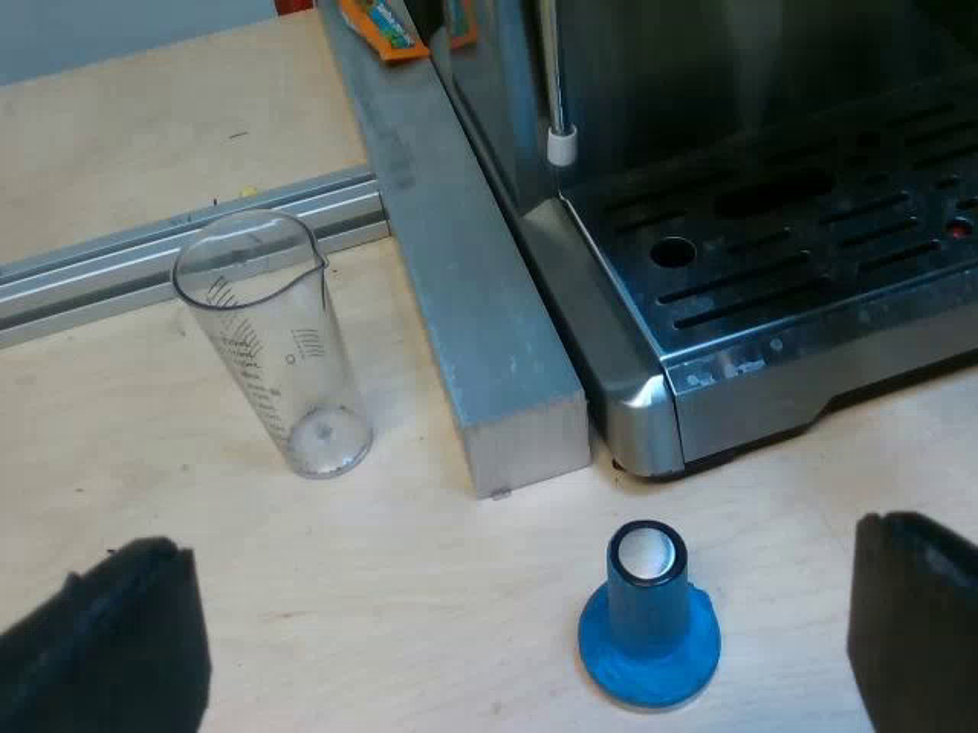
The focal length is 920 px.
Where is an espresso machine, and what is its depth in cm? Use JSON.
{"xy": [764, 229], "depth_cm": 39.4}
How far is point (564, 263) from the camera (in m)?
0.40
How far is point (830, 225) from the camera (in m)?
0.39
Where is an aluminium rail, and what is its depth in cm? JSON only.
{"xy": [153, 252], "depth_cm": 48.8}
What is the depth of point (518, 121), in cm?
39.8
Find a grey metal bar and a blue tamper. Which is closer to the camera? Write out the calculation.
Grey metal bar: at (459, 260), depth ≈ 41.4 cm
Blue tamper: at (650, 619), depth ≈ 29.8 cm
Depths: 29.8 < 41.4
Answer: blue tamper
